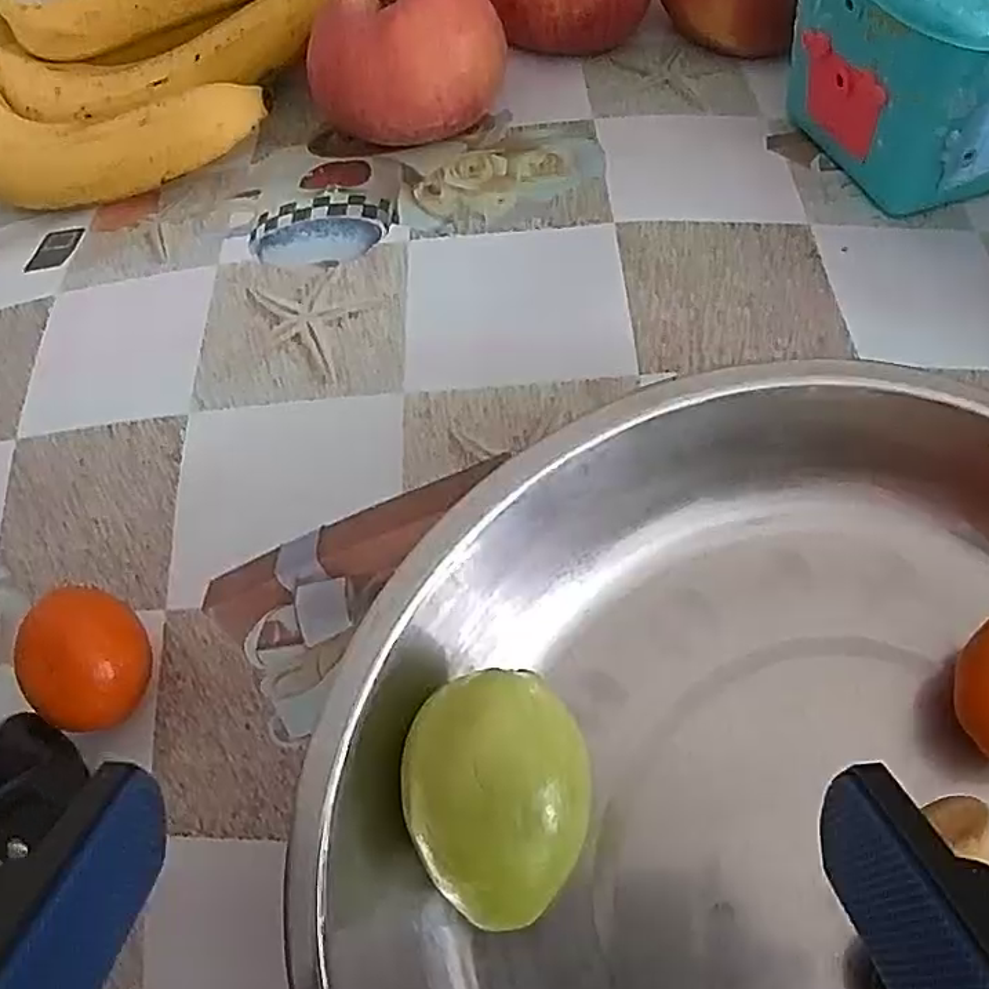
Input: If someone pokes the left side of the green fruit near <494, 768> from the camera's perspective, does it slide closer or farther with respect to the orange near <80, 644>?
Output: farther
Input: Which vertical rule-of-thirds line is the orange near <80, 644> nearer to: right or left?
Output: left
